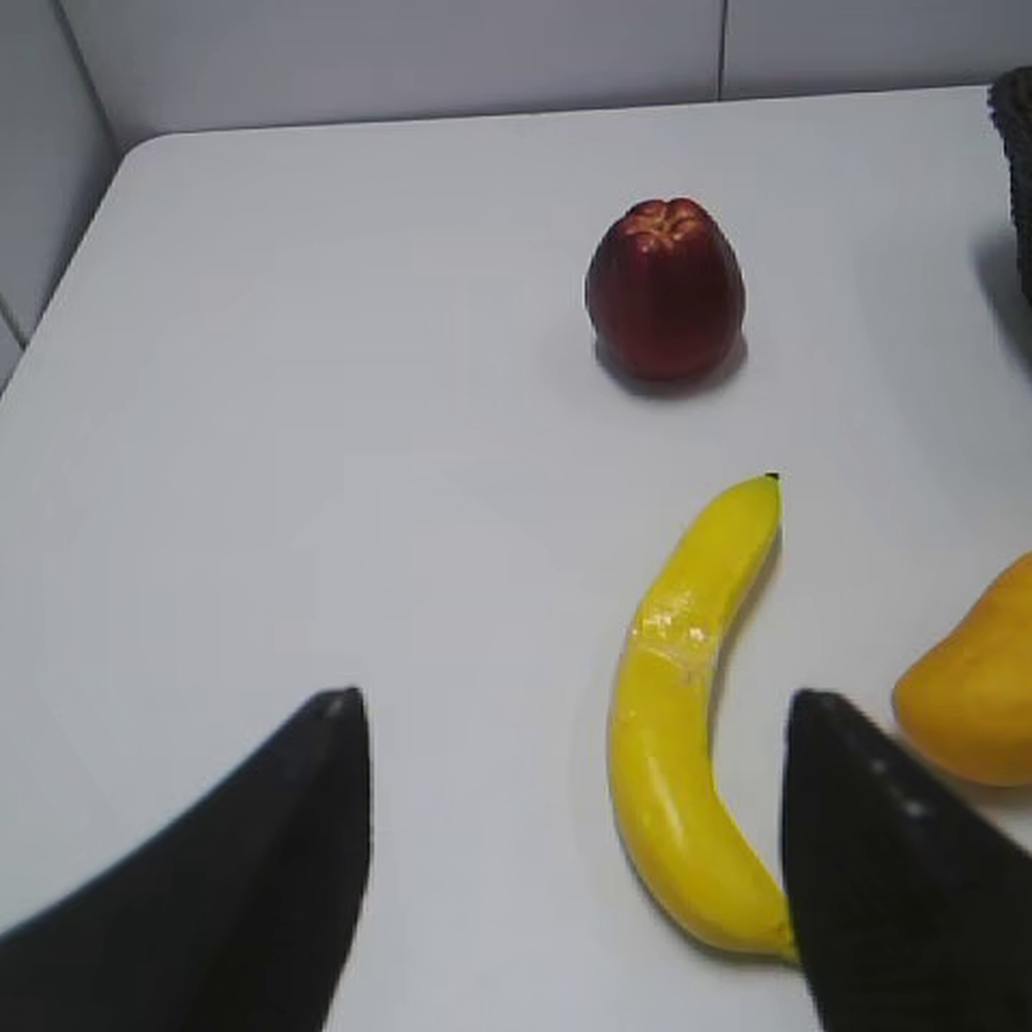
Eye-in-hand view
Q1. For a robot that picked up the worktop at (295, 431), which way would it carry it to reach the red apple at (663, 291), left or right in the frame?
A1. Right.

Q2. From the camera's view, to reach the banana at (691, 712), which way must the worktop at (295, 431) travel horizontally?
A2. Right.

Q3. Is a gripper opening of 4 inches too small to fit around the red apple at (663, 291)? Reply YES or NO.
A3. NO.

